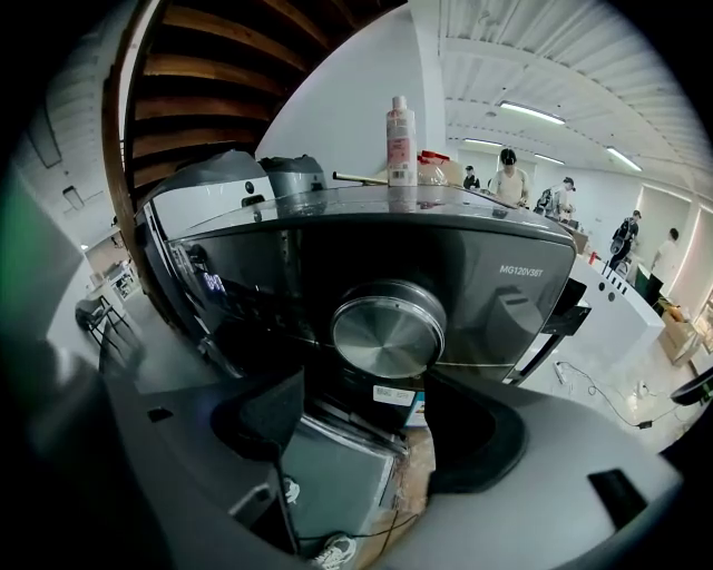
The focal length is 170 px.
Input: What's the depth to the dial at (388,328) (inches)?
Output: 3.2 in.
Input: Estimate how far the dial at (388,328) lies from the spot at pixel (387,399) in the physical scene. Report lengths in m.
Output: 0.115 m.
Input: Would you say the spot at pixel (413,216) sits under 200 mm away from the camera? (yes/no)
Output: Yes.
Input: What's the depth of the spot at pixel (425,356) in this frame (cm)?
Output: 8.8 cm.
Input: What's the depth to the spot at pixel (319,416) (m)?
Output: 0.171 m.
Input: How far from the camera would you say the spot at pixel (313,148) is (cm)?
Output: 122.6 cm.
